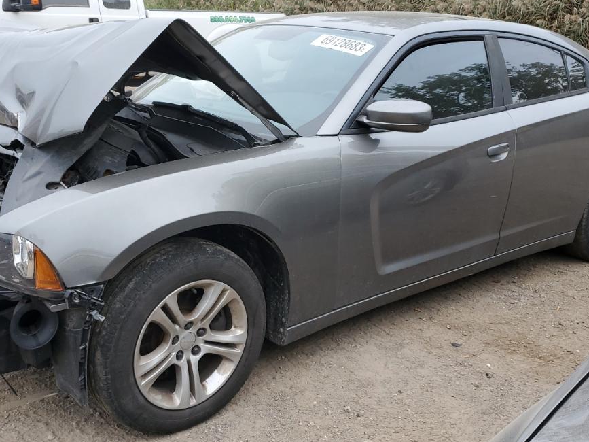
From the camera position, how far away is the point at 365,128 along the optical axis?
3.40 meters

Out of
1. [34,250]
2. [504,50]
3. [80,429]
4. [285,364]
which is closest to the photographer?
[34,250]

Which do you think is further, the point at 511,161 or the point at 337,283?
the point at 511,161

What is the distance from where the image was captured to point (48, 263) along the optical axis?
248 cm

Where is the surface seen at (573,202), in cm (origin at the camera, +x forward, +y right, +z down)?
(452, 172, -11)

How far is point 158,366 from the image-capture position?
9.26 ft

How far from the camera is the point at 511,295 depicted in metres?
4.44

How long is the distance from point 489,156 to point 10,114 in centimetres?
237

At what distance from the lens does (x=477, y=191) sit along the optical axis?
150 inches

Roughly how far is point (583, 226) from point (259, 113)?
2.60 metres

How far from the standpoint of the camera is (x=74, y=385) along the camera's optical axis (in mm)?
2630

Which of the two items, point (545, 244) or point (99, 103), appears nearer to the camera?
point (99, 103)

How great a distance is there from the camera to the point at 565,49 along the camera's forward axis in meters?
4.62

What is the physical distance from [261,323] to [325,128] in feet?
3.05

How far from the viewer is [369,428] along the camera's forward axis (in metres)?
3.05

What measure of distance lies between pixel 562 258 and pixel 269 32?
8.40 ft

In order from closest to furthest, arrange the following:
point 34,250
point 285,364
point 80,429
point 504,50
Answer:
point 34,250 → point 80,429 → point 285,364 → point 504,50

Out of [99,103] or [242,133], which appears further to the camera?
[242,133]

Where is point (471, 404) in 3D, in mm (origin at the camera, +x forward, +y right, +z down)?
(3263, 779, 808)

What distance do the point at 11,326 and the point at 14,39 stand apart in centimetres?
164

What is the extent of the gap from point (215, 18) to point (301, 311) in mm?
6606

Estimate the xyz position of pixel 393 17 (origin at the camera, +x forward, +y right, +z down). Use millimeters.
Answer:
(4079, 554, -1145)

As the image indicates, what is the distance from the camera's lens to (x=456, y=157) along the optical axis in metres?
3.68
